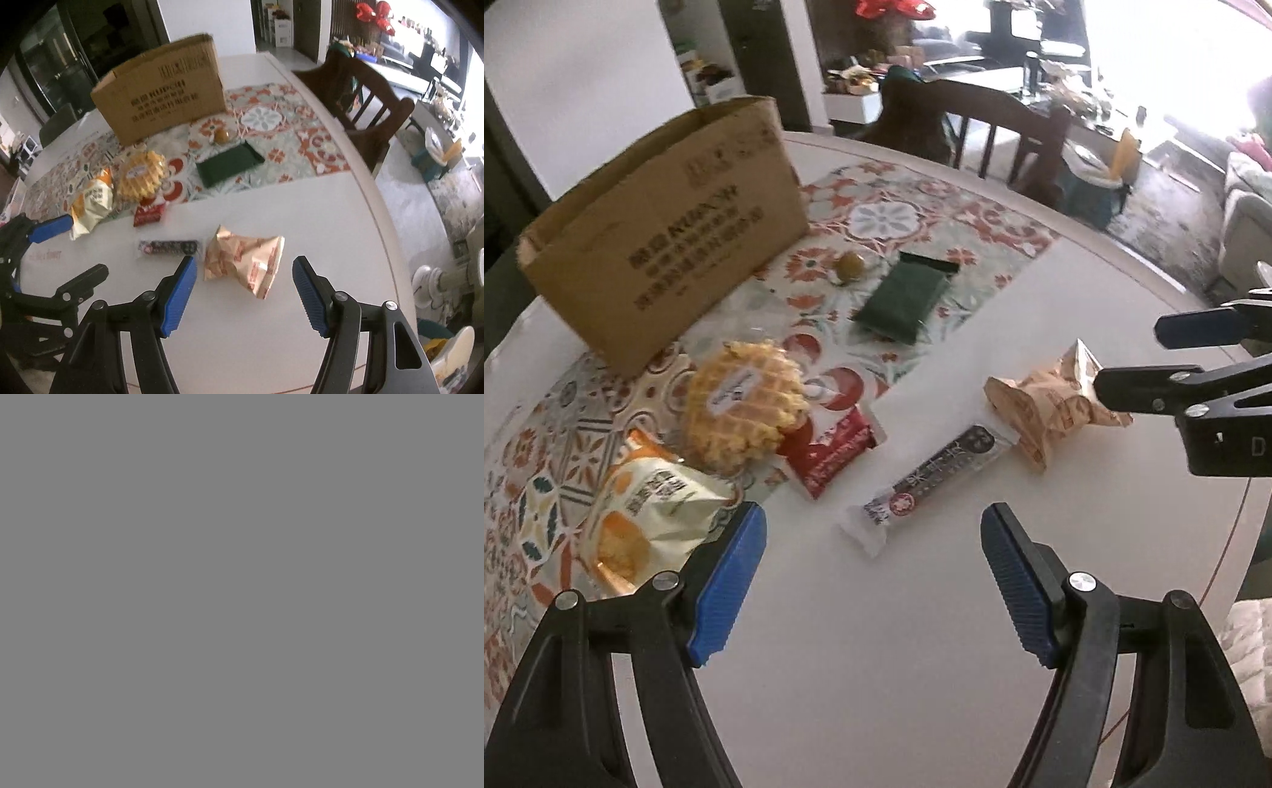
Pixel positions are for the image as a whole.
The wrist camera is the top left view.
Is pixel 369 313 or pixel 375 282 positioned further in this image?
pixel 375 282

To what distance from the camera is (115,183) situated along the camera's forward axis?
282 millimetres

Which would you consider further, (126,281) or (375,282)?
(126,281)

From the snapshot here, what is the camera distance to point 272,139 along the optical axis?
28.3 cm

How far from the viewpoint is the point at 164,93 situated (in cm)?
25.3

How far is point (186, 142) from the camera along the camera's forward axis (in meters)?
0.303

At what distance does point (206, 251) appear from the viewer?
0.655 feet

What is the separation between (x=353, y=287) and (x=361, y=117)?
0.461m

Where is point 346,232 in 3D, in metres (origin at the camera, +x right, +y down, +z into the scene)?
(0.126, 0.029, 0.206)

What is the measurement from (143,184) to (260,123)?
219 mm

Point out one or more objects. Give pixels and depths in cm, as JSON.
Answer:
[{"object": "patterned mat", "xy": [302, 145], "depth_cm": 27.3}, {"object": "tan crinkled pack", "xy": [242, 260], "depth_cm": 17.1}, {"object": "dark wooden chair", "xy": [379, 81], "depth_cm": 29.1}, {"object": "dark wrapped bar", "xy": [168, 247], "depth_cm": 20.6}, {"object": "open cardboard box", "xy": [163, 94], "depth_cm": 25.4}]

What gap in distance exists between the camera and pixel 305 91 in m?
0.345

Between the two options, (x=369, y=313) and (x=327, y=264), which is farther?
(x=327, y=264)

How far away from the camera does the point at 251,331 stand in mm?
169

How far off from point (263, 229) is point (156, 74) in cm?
29.0

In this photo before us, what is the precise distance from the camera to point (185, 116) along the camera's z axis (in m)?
0.314

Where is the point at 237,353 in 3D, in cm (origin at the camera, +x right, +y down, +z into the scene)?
(-0.8, 15.7, 15.9)

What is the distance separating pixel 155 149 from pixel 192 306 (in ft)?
0.908
